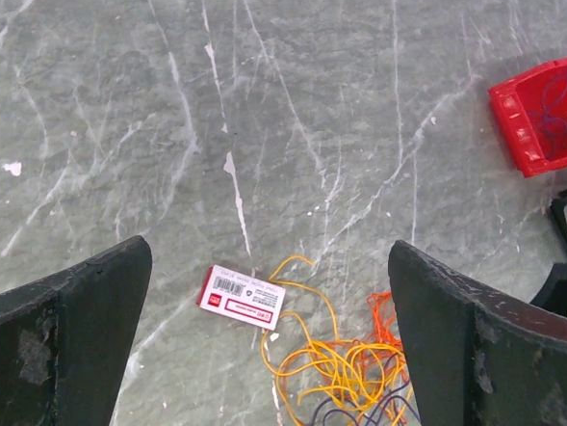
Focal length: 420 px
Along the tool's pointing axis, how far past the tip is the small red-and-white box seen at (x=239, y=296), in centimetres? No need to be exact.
Still 8 cm.
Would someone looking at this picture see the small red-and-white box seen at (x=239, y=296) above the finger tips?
No.
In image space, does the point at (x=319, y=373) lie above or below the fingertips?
In the image, the point at (x=319, y=373) is below the fingertips.
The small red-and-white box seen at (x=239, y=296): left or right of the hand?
left
